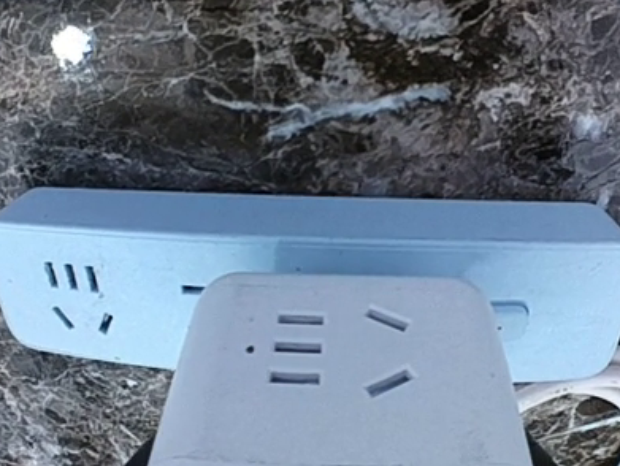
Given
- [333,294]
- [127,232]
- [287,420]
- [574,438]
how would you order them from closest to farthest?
[287,420] → [333,294] → [127,232] → [574,438]

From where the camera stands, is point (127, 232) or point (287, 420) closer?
point (287, 420)

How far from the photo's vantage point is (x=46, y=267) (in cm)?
13.2

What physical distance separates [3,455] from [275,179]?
0.705 feet

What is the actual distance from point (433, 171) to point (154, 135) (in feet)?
0.245

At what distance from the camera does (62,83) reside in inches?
5.34

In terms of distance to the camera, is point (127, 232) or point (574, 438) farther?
point (574, 438)

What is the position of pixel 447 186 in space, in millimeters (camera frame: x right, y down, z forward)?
(36, -12, 139)

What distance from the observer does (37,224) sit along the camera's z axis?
0.127 metres

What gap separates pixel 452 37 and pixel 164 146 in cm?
8.0

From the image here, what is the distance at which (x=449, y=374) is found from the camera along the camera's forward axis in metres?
0.083

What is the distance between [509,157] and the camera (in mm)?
134

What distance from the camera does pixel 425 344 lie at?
0.289ft

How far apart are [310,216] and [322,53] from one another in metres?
0.039

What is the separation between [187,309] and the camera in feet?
0.423

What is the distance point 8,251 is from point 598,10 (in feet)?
0.537

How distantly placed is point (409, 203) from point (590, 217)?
46mm

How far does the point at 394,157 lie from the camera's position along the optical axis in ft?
0.449

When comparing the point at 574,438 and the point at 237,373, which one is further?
the point at 574,438

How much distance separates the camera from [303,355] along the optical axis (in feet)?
0.284

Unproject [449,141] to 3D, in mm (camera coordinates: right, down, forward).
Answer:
(35, -23, 133)

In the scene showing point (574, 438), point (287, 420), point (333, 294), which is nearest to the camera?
point (287, 420)

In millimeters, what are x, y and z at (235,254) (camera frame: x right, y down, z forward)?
(-16, 5, 120)
